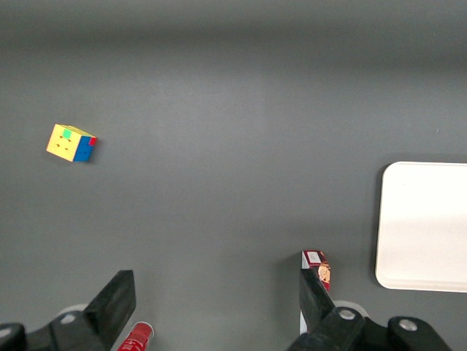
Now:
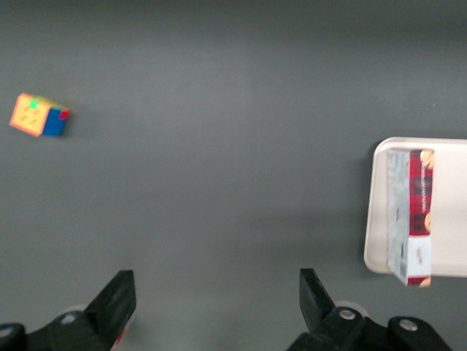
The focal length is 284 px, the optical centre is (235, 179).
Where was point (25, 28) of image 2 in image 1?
[61, 64]
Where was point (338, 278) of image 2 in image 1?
[351, 294]
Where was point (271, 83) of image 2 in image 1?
[286, 112]
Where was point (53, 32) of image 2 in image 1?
[86, 67]
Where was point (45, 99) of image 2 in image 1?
[77, 127]
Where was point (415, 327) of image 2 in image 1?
on the gripper
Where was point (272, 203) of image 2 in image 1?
[288, 223]
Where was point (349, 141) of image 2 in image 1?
[359, 164]
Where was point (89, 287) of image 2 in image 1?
hidden
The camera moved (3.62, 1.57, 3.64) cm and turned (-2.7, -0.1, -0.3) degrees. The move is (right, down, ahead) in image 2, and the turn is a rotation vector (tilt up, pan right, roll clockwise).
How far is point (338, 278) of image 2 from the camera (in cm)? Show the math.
Match in image 1: (351, 294)
Lens distortion: small
Corrected for the turn = (351, 294) rotated by (2.7, 0.1, 0.3) degrees = (349, 279)
Disparity in x = 349 - 338 = 11 px
Pixels from centre = 349 - 235 = 114 px
Depth = (focal length * move right - pixels from centre * move ahead) / disparity = (284 * 3.62 - 114 * 3.64) / 11 = (1028.08 - 414.96) / 11 = 613.12 / 11 = 55.7 cm
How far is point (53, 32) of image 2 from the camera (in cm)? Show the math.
Match in image 1: (86, 67)
Lens distortion: small
Corrected for the turn = (86, 67) rotated by (2.7, 0.1, 0.3) degrees = (84, 51)
Disparity in x = 84 - 53 = 31 px
Pixels from centre = 84 - 235 = -151 px
Depth = (focal length * move right - pixels from centre * move ahead) / disparity = (284 * 3.62 - (-151) * 3.64) / 31 = (1028.08 - (-549.64)) / 31 = 1577.72 / 31 = 50.9 cm
